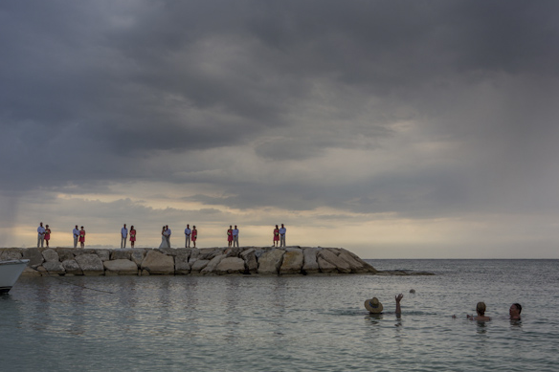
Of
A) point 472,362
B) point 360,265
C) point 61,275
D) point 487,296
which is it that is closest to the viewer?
point 472,362

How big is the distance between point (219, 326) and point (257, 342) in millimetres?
3344

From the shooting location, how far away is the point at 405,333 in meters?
16.7

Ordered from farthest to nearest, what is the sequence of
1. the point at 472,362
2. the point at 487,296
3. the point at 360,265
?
the point at 360,265 > the point at 487,296 > the point at 472,362

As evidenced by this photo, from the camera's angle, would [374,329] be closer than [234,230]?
Yes

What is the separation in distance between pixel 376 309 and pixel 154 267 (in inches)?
1116

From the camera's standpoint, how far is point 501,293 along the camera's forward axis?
36.7m

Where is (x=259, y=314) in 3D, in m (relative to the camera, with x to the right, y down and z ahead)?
(-0.82, 5.35, 21.05)

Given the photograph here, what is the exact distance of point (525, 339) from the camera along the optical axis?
16175mm

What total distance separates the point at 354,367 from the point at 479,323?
30.6 feet

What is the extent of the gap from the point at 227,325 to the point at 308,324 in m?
2.97

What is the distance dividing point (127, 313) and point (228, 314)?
424 cm

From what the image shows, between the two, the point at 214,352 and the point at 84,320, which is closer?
the point at 214,352

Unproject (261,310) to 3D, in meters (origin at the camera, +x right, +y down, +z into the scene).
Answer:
(-0.78, 5.46, 22.14)

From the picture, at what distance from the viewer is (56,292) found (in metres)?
30.1

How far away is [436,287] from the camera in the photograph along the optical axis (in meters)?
39.9

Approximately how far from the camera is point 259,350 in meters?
13.8

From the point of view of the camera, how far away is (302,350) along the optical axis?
45.3 feet

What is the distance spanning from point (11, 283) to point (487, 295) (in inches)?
1169

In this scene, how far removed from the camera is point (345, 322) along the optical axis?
1906cm

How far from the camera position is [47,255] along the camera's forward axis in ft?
141

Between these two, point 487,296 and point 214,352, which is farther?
point 487,296

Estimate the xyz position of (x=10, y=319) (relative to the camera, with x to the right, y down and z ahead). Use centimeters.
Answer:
(-1042, 519, 1951)
